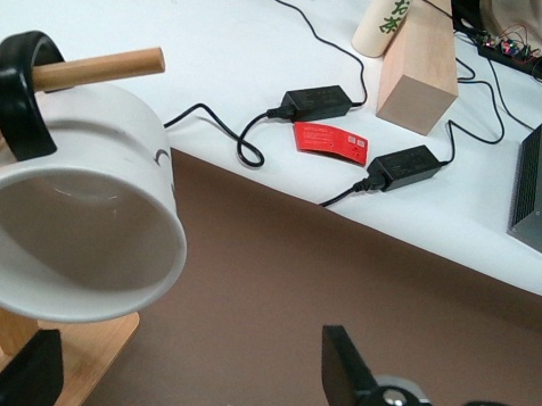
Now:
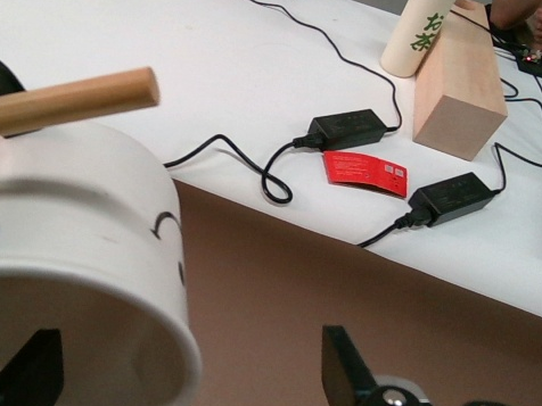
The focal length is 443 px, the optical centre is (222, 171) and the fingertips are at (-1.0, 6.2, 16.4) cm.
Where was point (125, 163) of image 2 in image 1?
[134, 113]
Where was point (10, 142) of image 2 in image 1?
[51, 96]
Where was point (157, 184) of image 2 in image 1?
[156, 130]
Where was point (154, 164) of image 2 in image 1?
[153, 116]
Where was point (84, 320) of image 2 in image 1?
[111, 215]
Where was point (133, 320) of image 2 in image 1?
[143, 213]
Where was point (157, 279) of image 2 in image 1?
[159, 187]
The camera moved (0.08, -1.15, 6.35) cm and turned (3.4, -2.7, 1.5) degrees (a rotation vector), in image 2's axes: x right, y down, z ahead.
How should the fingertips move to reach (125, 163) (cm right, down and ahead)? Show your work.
Match in image 1: (134, 113)
Lens distortion: small
Without the rotation = (134, 113) rotated by (-3.4, 2.7, -1.5) degrees = (155, 142)
Parallax in x = 155 - 125 = 30 px
Pixels from centre = 155 - 222 = -67 px
Depth = (focal length × move right - pixels from centre × move ahead) / parallax = (443 × 0.08 - (-67) × 6.35) / 30 = (35.44 - (-425.45)) / 30 = 460.89 / 30 = 15.4 cm
Right of the camera = (x - centre x) × depth / focal length = (125 - 222) × 15.4 / 443 = -3.4 cm
Down from the camera = (y - centre y) × depth / focal length = (163 - 171) × 15.4 / 443 = -0.3 cm
Offset = (right, down, depth) - fingertips = (-3.4, -0.3, 15.4) - (-1.0, 6.2, 16.4) = (-2.4, -6.5, -1.0) cm
Would closing now pinch that exact spot? no
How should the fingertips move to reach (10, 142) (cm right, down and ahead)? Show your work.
Match in image 1: (51, 96)
Lens distortion: small
Without the rotation = (51, 96) rotated by (-3.4, 2.7, -1.5) degrees = (74, 128)
Parallax in x = 74 - 10 = 64 px
Pixels from centre = 74 - 222 = -148 px
Depth = (focal length × move right - pixels from centre × move ahead) / parallax = (443 × 0.08 - (-148) × 6.35) / 64 = (35.44 - (-939.8)) / 64 = 975.24 / 64 = 15.2 cm
Right of the camera = (x - centre x) × depth / focal length = (10 - 222) × 15.2 / 443 = -7.3 cm
Down from the camera = (y - centre y) × depth / focal length = (142 - 171) × 15.2 / 443 = -1.0 cm
Offset = (right, down, depth) - fingertips = (-7.3, -1.0, 15.2) - (-1.0, 6.2, 16.4) = (-6.3, -7.2, -1.2) cm
Would closing now pinch that exact spot? no
